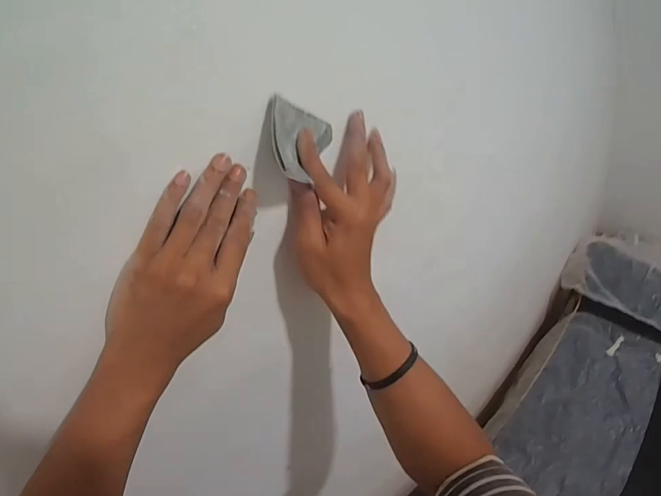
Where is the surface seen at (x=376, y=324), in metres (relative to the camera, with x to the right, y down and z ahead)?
(0.041, 0.068, 0.365)

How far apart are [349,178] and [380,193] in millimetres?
35

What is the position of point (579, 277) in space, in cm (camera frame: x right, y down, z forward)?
(80.4, 11.1, 116.4)

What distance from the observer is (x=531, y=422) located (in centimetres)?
93.7

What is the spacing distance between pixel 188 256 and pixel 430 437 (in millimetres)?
269

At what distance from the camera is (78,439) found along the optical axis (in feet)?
0.694

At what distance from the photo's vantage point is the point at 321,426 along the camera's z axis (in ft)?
1.754

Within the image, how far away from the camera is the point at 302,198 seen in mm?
346

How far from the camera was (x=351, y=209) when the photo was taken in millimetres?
341

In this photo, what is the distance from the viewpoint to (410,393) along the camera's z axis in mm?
360

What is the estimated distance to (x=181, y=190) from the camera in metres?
0.273

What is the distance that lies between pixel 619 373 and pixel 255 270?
3.602 ft

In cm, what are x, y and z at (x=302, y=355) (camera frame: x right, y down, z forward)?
(-2.9, 11.9, 44.8)

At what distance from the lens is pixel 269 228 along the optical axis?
1.160 ft

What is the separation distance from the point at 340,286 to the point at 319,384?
0.645 feet

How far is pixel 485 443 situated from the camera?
14.10 inches

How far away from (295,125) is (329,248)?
10.5 cm
